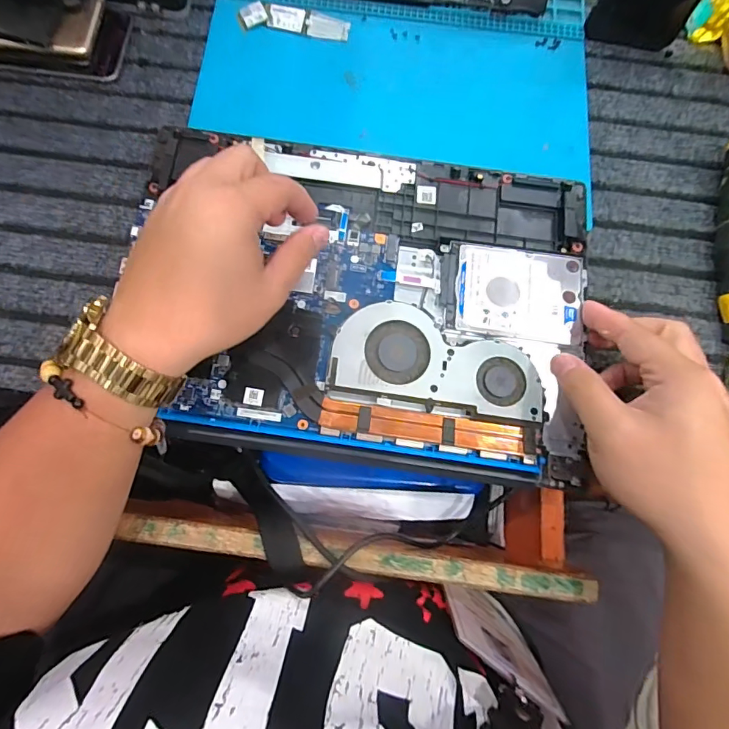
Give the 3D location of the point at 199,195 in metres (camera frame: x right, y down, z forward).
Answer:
(-0.092, -0.094, 0.245)

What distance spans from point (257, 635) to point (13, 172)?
1.336 ft

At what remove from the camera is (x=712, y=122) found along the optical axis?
0.448 metres

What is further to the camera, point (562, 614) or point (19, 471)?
point (562, 614)

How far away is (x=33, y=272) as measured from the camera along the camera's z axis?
343 mm

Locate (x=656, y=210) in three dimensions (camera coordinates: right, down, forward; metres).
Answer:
(0.246, -0.134, 0.421)

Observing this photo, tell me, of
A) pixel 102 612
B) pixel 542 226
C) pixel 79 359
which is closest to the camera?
pixel 79 359

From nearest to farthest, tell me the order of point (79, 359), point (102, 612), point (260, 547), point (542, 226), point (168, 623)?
point (79, 359), point (168, 623), point (260, 547), point (542, 226), point (102, 612)

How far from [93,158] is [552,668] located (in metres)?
0.623

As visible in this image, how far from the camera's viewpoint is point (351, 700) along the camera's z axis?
290 millimetres

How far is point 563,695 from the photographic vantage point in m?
0.477

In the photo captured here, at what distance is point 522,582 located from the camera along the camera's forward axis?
35.0 cm

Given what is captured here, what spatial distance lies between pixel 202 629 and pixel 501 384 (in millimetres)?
253

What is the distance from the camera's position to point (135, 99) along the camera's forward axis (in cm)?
38.6

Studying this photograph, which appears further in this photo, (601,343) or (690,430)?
(601,343)

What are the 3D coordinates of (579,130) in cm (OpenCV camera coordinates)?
(18.8, -21.0, 42.6)

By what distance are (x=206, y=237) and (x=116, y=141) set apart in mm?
227

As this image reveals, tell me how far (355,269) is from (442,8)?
288 millimetres

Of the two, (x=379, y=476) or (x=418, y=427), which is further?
(x=379, y=476)

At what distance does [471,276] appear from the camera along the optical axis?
14.34 inches

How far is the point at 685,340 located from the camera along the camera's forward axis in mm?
332

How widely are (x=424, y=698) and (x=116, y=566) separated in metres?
0.321

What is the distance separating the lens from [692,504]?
0.271 metres
